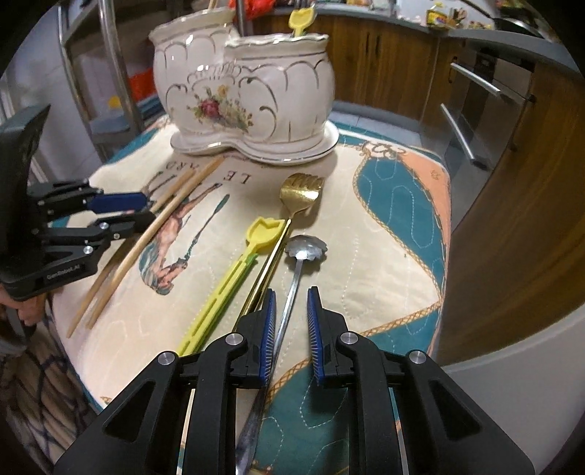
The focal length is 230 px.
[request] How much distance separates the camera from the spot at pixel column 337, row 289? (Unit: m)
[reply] 0.131 m
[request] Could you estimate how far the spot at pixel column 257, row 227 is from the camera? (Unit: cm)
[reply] 16.1 cm
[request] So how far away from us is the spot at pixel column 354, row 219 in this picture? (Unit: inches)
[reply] 6.4 in
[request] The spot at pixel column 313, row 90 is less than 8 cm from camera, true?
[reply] no
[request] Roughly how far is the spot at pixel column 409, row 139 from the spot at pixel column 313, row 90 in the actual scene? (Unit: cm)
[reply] 142.3 cm
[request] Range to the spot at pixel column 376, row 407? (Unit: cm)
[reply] 4.7 cm
